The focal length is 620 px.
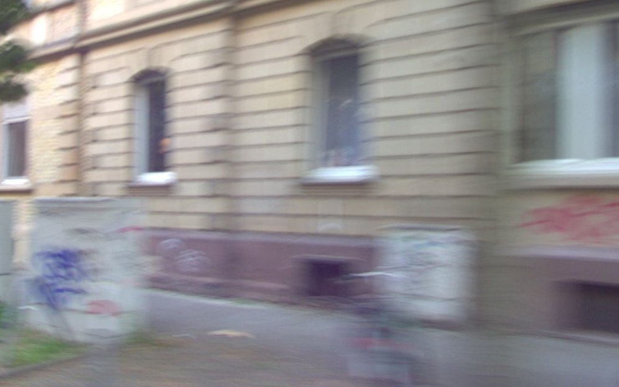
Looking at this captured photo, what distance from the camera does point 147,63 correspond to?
33.2ft

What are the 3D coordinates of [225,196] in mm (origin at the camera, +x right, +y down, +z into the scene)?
(-1239, 40, 9148)

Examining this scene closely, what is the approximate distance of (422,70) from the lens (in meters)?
7.85

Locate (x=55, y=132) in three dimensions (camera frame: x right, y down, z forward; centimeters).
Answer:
(-479, -113, 1121)

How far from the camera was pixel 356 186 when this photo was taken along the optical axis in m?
8.27

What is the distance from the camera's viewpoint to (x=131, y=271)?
6453mm

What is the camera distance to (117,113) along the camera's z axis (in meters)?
10.4

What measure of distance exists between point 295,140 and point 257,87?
1052 mm

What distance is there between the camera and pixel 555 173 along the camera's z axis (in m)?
7.10

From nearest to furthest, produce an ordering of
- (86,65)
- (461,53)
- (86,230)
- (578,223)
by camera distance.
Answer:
(86,230) → (578,223) → (461,53) → (86,65)

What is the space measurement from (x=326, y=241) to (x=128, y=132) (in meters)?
4.11

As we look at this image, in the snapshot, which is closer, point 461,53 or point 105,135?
point 461,53

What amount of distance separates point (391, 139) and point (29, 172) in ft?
24.5

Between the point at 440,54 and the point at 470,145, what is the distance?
1.13 m

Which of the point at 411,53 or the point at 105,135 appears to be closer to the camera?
the point at 411,53

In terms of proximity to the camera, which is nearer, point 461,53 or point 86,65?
point 461,53

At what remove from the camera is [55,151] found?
36.9 ft

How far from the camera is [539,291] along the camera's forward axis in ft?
23.2

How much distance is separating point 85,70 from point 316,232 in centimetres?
561

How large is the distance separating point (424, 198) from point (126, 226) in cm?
357

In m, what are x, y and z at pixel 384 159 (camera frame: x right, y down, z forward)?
(0.89, -0.41, 8.08)

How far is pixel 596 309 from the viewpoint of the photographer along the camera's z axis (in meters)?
6.97

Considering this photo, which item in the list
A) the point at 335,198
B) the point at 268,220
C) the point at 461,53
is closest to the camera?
the point at 461,53
